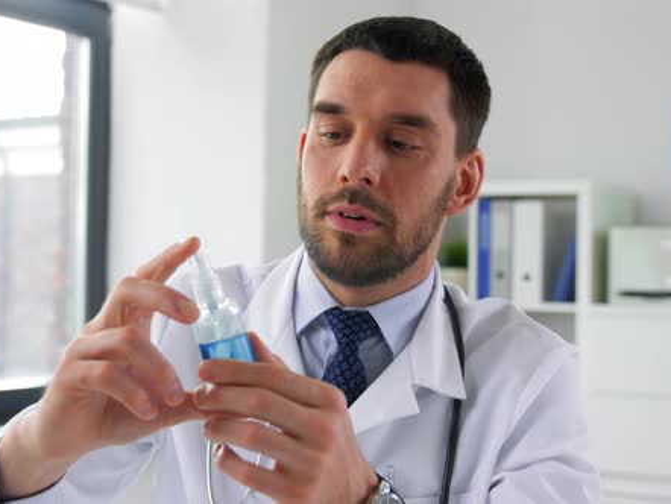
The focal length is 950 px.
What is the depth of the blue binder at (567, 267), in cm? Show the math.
Edges: (571, 240), (569, 302)
Physical size ≈ 21.3 cm
Apparent size = sqrt((571 - 569)^2 + (302 - 240)^2) = 62 px
Depth = focal length * physical size / apparent size = 950 * 21.3 / 62 = 326.4 cm
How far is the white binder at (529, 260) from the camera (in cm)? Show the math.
Edges: (527, 200), (525, 307)
Physical size ≈ 37.0 cm
Apparent size = sqrt((527 - 525)^2 + (307 - 200)^2) = 107 px
Depth = focal length * physical size / apparent size = 950 * 37.0 / 107 = 328.5 cm
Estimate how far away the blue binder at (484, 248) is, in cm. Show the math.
Edges: (484, 197), (483, 298)
Physical size ≈ 35.4 cm
Apparent size = sqrt((484 - 483)^2 + (298 - 197)^2) = 101 px
Depth = focal length * physical size / apparent size = 950 * 35.4 / 101 = 333.0 cm
